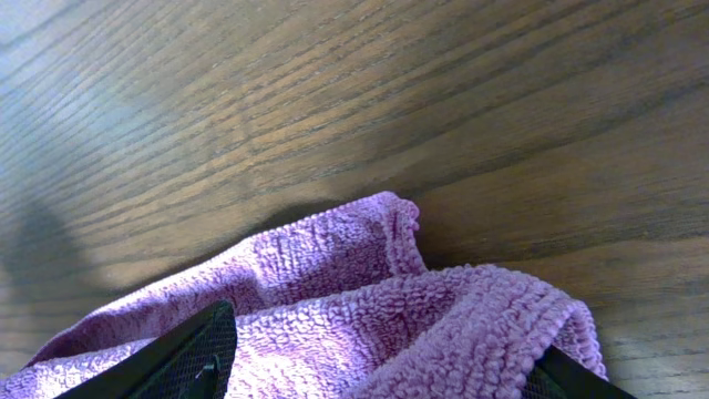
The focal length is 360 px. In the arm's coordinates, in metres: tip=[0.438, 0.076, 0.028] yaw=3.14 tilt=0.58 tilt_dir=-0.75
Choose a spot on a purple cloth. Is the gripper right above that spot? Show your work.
Purple cloth: at (362, 326)
Spot straight below the gripper: (382, 303)
Error right in the picture ≈ -0.007 m
Error up in the picture ≈ -0.009 m
Picture right, in the arm's axes = (cos(yaw), sin(yaw)) = (cos(3.14), sin(3.14)) = (-1.000, 0.002)
Picture up, in the arm's axes = (-sin(yaw), cos(yaw)) = (-0.002, -1.000)
Move = error right × picture right + error up × picture up = -0.007 × (-1.000, 0.002) + (-0.009) × (-0.002, -1.000) = (0.007, 0.009) m
Goal = tip + move = (0.438, 0.076) + (0.007, 0.009) = (0.445, 0.085) m
Distance to move = √(0.007² + 0.009²) = 0.011 m
Lined up (within 0.02 m)? 0.011 < 0.02, so yes
